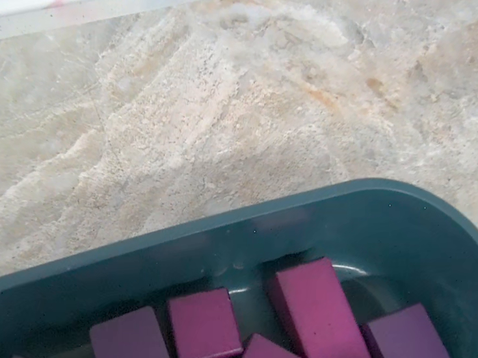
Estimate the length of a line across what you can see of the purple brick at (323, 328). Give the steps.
Actual size ≈ 3.0 cm
Edges: (296, 340), (353, 316)
Size in pixels = √((353 − 296)² + (340 − 316)²) = 62 px
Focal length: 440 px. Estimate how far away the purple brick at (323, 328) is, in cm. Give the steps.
Depth = focal length × actual size ÷ size in pixels = 440 × 3.0 ÷ 62 = 21.3 cm
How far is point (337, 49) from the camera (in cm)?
31.4
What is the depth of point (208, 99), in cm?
28.6
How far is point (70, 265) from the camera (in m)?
0.167
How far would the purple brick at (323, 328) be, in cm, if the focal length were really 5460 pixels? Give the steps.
Depth = focal length × actual size ÷ size in pixels = 5460 × 3.0 ÷ 62 = 264.2 cm
